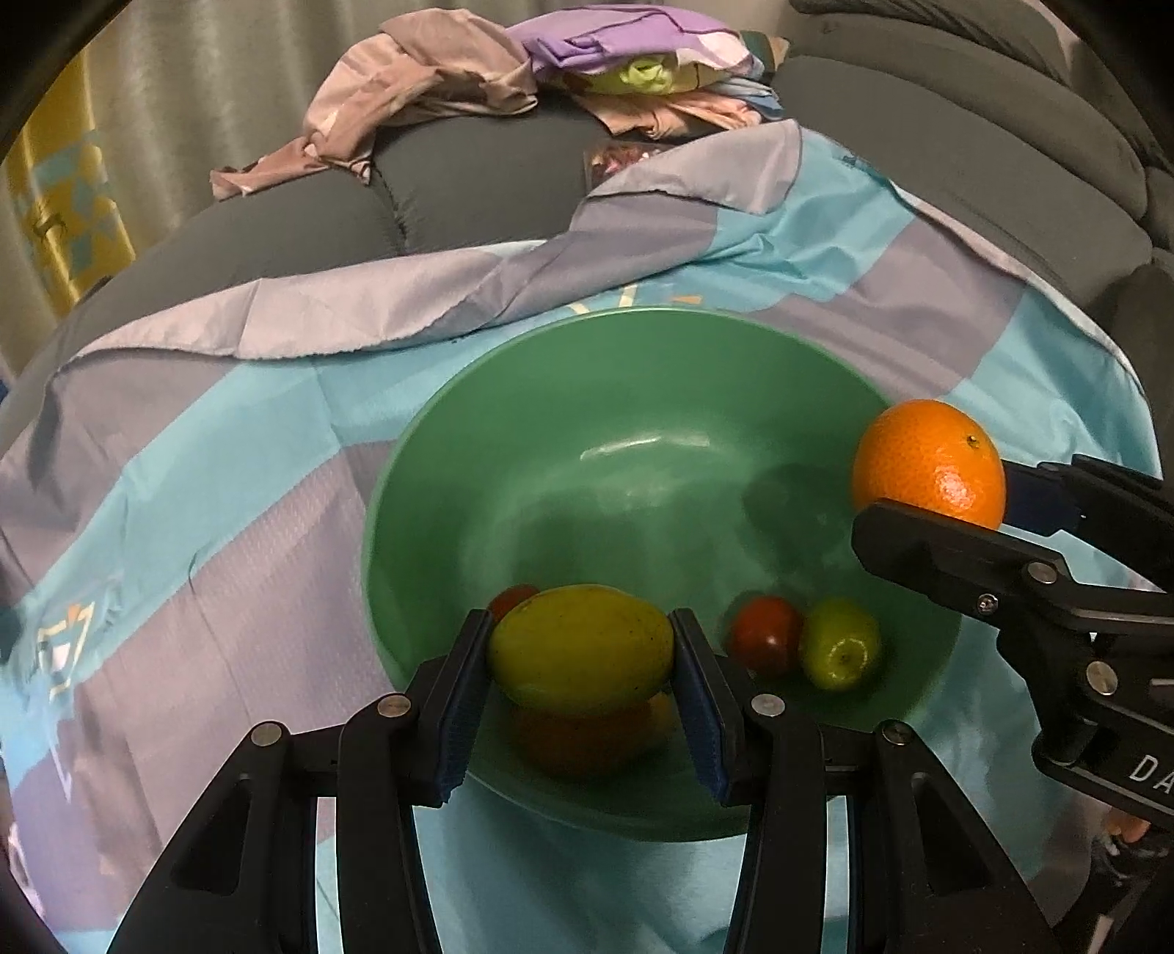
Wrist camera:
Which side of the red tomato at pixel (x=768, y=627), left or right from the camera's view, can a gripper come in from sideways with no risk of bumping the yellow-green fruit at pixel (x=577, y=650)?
right

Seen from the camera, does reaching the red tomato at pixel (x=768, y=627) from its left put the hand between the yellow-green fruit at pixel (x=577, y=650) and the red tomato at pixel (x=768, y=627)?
yes

